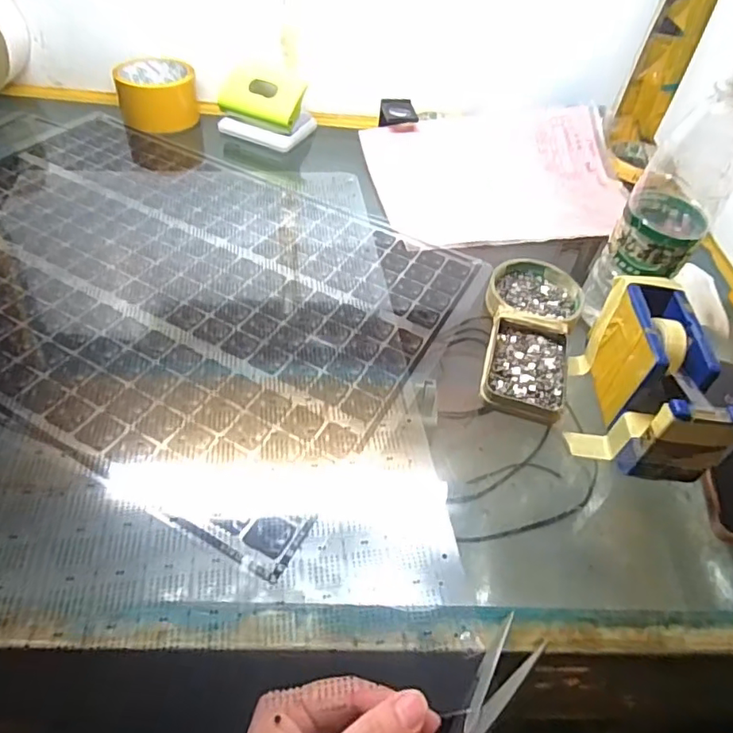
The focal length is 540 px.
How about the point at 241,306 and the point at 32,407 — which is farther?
the point at 241,306

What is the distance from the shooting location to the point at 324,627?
0.31m

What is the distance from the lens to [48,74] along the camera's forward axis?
68.8cm

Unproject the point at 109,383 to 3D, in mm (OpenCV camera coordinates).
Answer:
(-185, 11, 400)

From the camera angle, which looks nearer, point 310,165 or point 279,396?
point 279,396

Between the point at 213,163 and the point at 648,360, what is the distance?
50.7 cm

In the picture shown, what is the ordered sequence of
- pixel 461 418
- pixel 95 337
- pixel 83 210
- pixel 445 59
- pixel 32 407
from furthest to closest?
pixel 445 59 → pixel 461 418 → pixel 83 210 → pixel 95 337 → pixel 32 407

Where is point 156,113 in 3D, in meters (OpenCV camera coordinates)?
(-0.253, -0.306, 0.636)

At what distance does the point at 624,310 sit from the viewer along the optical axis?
396 millimetres

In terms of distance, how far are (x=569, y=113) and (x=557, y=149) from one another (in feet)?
0.17

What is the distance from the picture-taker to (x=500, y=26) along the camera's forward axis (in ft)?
2.50

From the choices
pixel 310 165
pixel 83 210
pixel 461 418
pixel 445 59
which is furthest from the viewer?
pixel 445 59

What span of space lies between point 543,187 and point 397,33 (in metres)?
0.35

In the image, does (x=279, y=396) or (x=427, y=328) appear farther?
(x=427, y=328)

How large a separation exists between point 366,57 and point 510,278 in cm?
49.8

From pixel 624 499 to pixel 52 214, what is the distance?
64.1 centimetres

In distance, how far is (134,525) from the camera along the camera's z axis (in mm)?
335

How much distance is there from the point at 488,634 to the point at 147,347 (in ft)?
1.02

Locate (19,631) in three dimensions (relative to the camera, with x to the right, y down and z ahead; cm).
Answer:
(-18.1, 13.7, 30.1)

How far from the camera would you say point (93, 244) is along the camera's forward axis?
19.86 inches

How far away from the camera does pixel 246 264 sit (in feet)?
1.64

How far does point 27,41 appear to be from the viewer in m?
0.67

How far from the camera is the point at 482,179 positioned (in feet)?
2.13
